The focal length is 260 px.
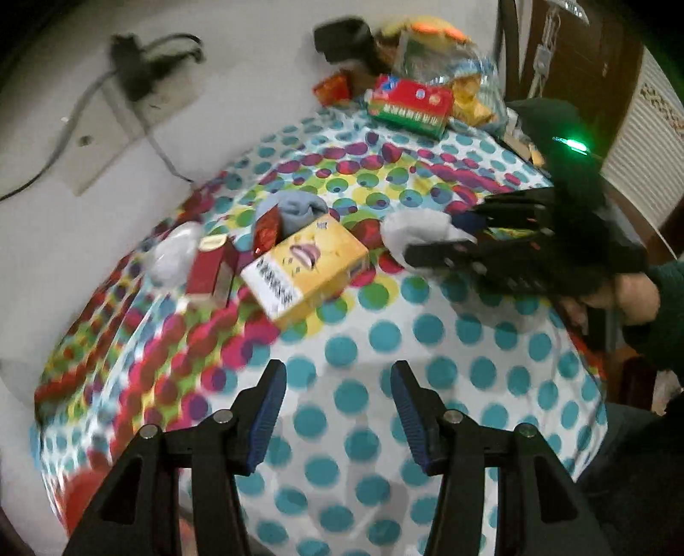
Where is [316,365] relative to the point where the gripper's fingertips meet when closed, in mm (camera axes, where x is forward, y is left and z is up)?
(53, 15, -15)

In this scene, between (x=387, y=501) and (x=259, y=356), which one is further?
(x=259, y=356)

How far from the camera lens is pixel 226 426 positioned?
2.71 inches

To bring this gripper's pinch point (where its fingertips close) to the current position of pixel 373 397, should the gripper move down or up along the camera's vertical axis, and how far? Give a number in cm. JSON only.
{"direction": "down", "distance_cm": 3.5}

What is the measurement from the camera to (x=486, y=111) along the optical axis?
0.29 m

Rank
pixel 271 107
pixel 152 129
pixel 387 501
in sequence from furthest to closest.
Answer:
pixel 271 107, pixel 152 129, pixel 387 501

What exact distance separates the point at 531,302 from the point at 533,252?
0.287ft

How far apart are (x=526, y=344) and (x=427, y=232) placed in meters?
0.12

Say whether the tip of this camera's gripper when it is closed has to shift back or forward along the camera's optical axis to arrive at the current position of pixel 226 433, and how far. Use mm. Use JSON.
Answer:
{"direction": "back", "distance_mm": 63}

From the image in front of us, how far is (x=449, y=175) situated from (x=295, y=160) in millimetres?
186

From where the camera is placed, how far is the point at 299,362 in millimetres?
185

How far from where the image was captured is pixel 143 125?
0.17 meters

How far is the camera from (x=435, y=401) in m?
0.08

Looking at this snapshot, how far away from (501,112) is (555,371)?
493 millimetres

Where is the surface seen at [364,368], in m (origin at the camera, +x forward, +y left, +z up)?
(0.179, -0.019, -0.052)

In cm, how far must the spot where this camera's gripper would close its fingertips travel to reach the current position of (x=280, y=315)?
6.0

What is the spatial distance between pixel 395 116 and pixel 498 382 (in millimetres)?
331

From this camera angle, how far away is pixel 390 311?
0.643ft

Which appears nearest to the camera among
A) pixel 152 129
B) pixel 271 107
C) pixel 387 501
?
pixel 387 501

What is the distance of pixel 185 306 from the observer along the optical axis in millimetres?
215

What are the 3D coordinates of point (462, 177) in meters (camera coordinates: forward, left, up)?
(0.254, -0.144, 0.135)

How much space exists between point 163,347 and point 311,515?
7.35 inches

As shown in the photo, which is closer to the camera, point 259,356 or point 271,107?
point 259,356

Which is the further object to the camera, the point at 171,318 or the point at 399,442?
the point at 171,318

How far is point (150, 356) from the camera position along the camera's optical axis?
19.4 cm

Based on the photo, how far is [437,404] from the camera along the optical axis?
0.08 meters

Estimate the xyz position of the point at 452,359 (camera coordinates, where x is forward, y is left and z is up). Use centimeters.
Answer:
(17.4, -8.4, -4.7)
